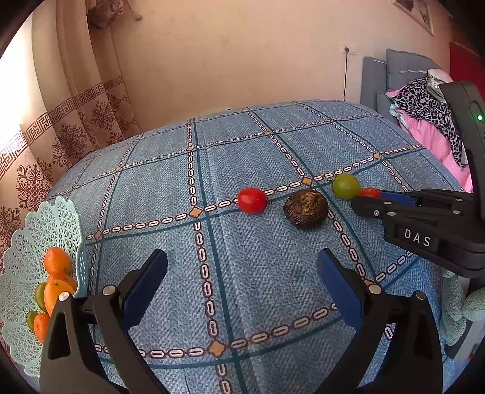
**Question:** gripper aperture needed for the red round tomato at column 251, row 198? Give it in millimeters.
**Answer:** 27 millimeters

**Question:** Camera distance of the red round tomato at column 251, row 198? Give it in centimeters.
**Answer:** 17.0 centimeters

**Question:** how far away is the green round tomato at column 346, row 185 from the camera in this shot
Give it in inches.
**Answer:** 6.6 inches

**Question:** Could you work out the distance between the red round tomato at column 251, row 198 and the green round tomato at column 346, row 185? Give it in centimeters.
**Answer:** 9.8 centimeters

